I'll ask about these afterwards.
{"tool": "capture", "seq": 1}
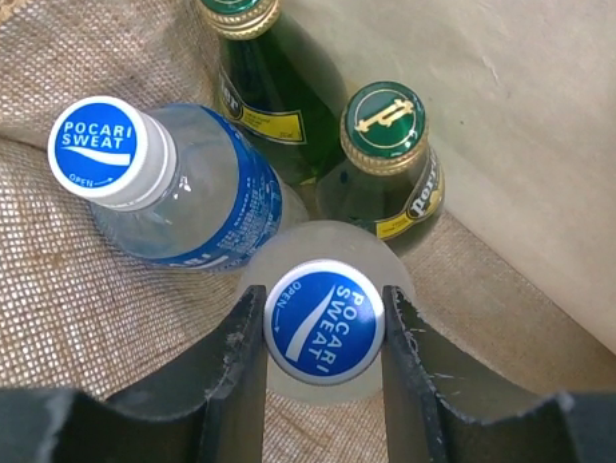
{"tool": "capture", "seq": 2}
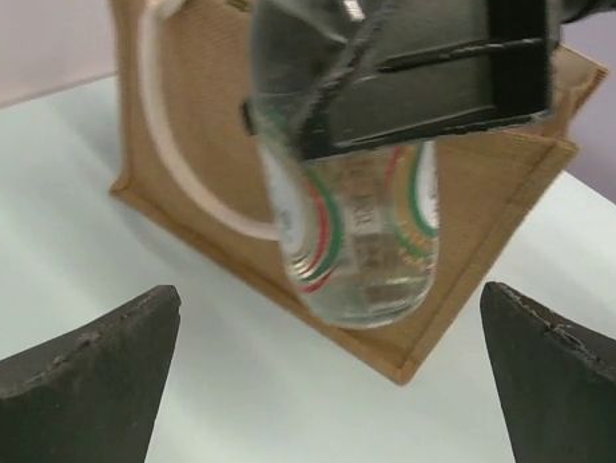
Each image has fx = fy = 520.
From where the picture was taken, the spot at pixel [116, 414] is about 111 mm away.
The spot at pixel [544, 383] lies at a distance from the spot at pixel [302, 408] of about 329 mm.
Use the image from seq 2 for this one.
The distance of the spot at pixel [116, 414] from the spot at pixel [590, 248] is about 644 mm.
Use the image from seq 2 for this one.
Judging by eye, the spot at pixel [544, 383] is 104 mm from the camera.
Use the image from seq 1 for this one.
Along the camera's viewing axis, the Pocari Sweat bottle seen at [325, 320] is 126 mm out.
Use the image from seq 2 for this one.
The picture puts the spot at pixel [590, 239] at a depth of 636 mm.
